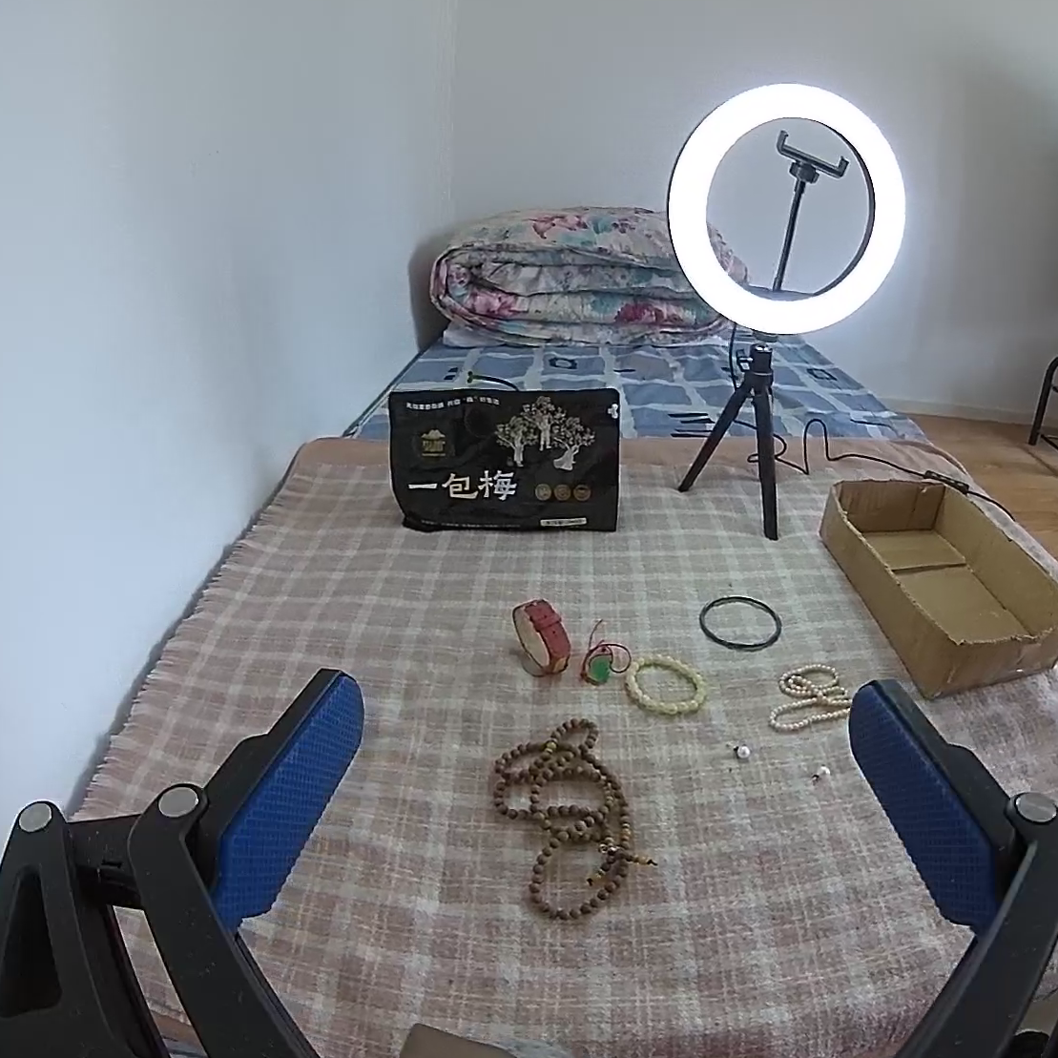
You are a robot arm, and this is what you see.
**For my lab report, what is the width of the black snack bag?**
Just about 14 centimetres.

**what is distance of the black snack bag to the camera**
Maybe 59 centimetres.

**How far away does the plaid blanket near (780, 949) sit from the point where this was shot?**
24 centimetres from the camera.

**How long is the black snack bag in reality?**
I'd say 23 centimetres.

